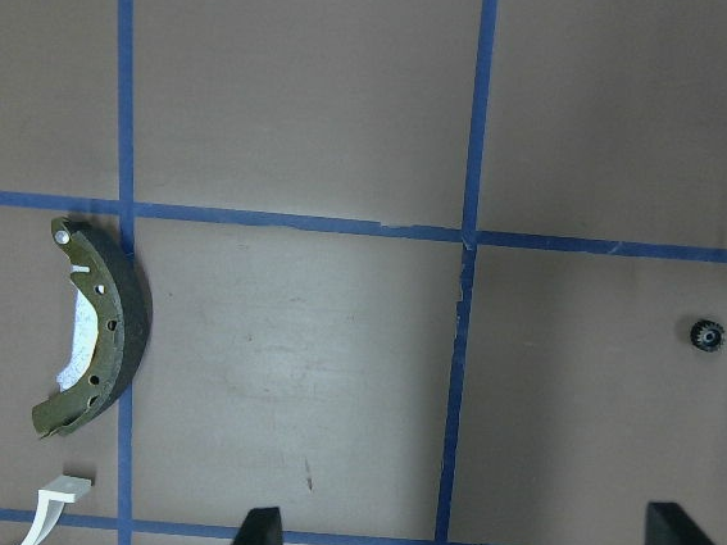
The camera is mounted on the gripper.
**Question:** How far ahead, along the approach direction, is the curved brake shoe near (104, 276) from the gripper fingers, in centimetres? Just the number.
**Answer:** 23.6

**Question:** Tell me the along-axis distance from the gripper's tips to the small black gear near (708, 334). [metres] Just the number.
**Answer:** 0.271

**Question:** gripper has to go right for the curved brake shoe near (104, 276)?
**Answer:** nope

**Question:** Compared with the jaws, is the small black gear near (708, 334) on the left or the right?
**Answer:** right

